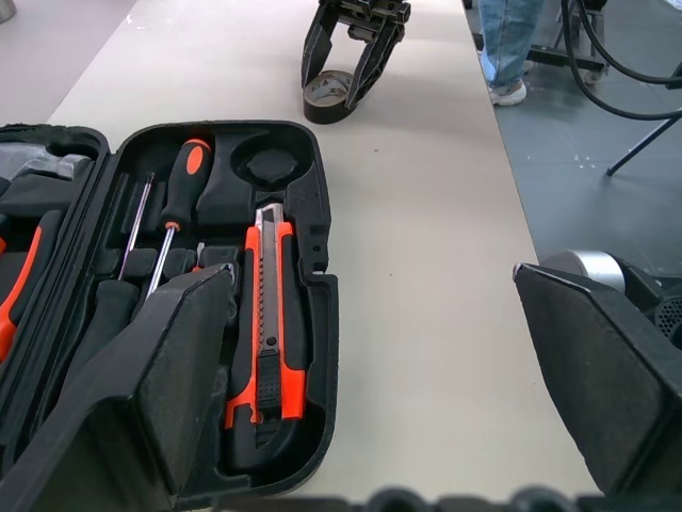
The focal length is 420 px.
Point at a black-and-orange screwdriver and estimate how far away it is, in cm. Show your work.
Position in the image: (193, 164)
Endpoints: (161, 214), (189, 223)
Size in the image = sqrt((189 - 161)^2 + (223 - 214)^2) = 29 px
True size: about 1.8 cm
Depth = focal length * true size / size in the image = 420 * 1.8 / 29 = 26.1 cm
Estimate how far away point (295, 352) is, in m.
0.211
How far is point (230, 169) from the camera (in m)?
0.284
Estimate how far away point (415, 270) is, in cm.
26.8
